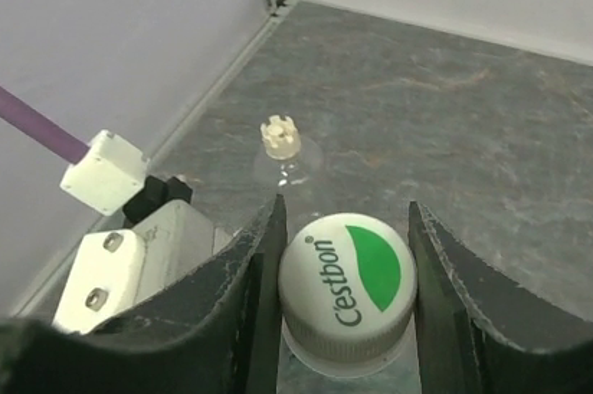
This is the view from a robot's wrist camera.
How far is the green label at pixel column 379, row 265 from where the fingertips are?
roughly 2.6cm
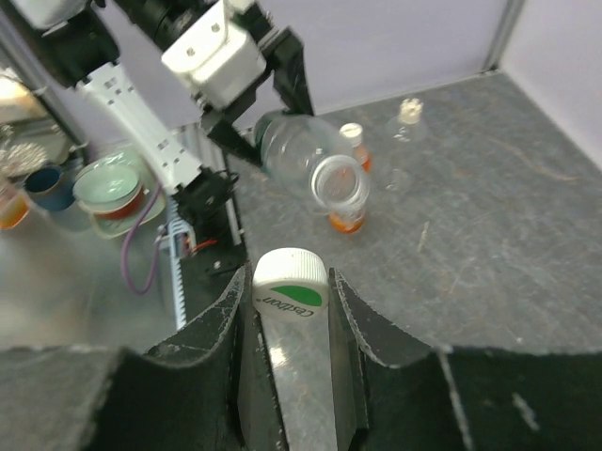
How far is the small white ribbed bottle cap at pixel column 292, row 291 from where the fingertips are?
roughly 1.8cm
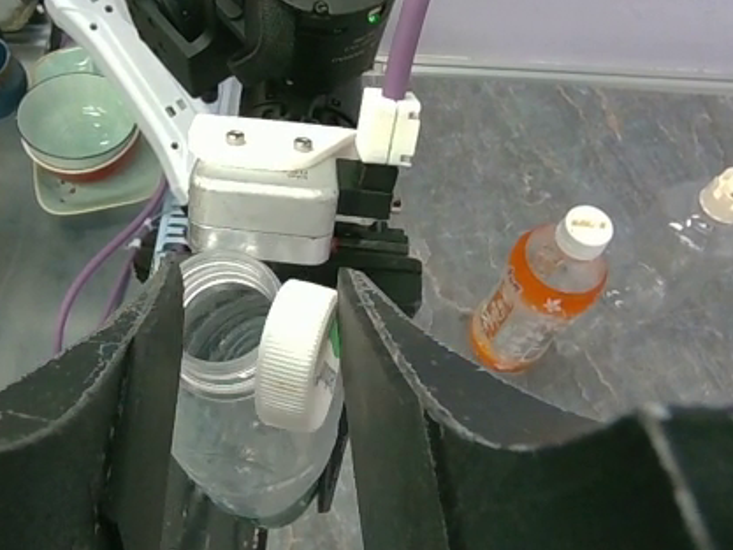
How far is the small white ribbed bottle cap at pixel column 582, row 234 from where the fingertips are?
roughly 33.5cm
